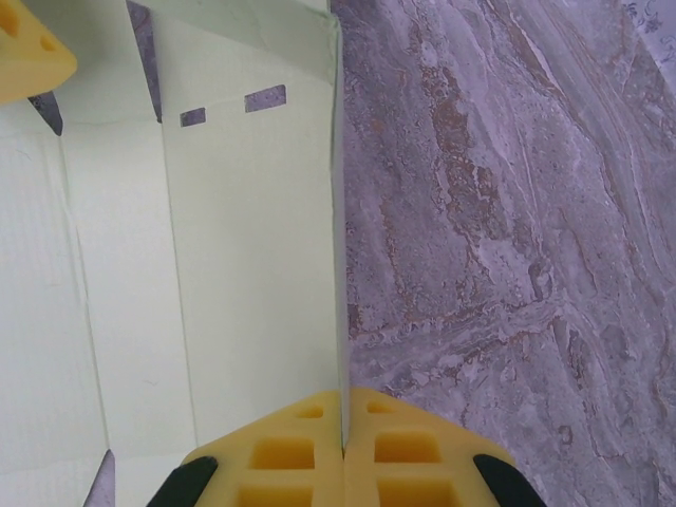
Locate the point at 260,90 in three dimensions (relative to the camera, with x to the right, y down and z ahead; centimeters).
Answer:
(-4.3, -8.9, 22.2)

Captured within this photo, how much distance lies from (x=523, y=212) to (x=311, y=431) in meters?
0.251

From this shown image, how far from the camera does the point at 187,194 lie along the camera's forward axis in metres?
0.192

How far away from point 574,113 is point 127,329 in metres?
0.325

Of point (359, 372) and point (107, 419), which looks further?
point (359, 372)

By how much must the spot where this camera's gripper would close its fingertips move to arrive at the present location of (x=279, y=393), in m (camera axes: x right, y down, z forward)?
(-0.030, 0.031, 0.102)

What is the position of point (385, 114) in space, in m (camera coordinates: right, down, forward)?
(0.028, -0.085, 0.252)

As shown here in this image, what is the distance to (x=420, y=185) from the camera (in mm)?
256

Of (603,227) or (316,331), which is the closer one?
(316,331)

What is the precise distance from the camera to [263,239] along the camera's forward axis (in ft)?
0.664

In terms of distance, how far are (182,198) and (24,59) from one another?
87mm

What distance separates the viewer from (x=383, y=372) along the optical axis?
23.7 centimetres

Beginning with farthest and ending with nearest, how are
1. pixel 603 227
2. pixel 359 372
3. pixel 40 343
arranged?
pixel 603 227 > pixel 359 372 > pixel 40 343

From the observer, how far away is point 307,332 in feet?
0.653

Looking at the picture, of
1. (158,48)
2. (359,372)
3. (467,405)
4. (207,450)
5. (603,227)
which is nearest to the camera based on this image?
(207,450)

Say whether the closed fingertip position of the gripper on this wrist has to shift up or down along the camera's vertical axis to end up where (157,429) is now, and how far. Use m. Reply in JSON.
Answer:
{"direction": "down", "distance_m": 0.045}

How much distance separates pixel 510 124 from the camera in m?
0.283

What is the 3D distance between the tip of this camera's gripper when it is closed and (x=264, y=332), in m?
0.110

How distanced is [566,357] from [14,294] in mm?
316

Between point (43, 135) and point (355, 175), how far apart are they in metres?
0.152

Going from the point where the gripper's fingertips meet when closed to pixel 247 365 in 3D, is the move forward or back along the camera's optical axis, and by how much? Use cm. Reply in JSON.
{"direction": "forward", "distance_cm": 10.2}

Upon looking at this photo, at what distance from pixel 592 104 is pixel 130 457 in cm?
37.4

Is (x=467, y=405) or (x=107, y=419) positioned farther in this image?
(x=467, y=405)

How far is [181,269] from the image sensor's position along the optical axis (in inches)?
7.42

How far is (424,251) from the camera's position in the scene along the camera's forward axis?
0.828 ft

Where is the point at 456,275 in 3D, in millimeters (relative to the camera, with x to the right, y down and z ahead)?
(73, 13, 258)

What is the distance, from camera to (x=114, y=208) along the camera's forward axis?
0.590 feet
